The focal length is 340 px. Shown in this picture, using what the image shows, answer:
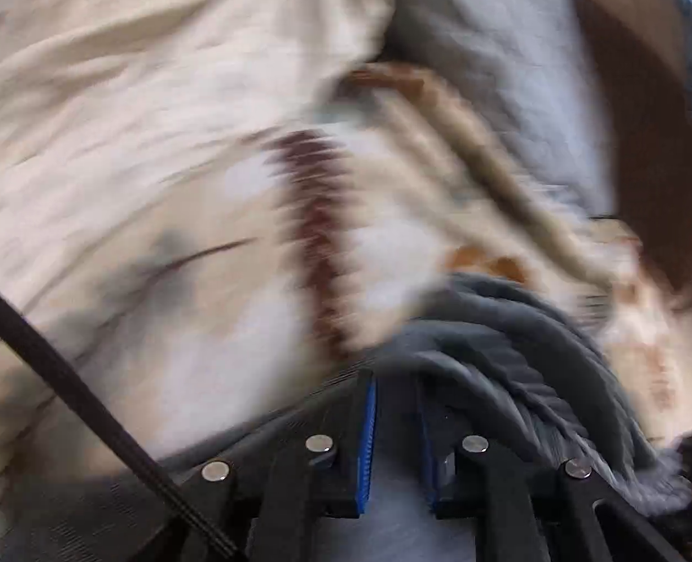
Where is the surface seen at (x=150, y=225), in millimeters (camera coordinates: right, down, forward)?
(-94, -26, 141)

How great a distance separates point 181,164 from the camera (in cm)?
15.7

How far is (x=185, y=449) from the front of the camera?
0.101 meters

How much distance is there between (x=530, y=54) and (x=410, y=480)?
0.443 metres

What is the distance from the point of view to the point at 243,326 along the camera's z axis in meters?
0.136

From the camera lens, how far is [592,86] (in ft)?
1.202

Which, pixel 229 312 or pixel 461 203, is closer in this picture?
pixel 229 312

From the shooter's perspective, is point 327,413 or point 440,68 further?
point 440,68

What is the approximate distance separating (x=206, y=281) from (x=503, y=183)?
0.283 meters

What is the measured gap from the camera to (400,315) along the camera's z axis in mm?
169

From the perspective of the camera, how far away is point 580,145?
1.082 ft

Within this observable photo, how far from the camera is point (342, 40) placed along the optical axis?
0.258 metres

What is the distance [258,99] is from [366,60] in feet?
0.481

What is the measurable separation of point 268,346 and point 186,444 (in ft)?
0.173

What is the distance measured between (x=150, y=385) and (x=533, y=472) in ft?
0.415

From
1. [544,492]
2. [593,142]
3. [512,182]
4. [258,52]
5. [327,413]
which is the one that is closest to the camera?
[544,492]

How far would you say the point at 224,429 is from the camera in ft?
0.360

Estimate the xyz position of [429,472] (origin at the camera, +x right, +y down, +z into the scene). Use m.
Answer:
(0.018, 0.044, 0.067)

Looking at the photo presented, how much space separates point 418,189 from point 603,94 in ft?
1.571

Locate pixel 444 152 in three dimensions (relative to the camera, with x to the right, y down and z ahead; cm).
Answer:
(9.1, -12.4, 29.6)

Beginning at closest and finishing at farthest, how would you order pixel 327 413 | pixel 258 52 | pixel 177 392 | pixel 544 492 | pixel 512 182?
1. pixel 544 492
2. pixel 327 413
3. pixel 177 392
4. pixel 258 52
5. pixel 512 182

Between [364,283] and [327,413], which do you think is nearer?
[327,413]

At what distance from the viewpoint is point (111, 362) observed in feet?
0.346
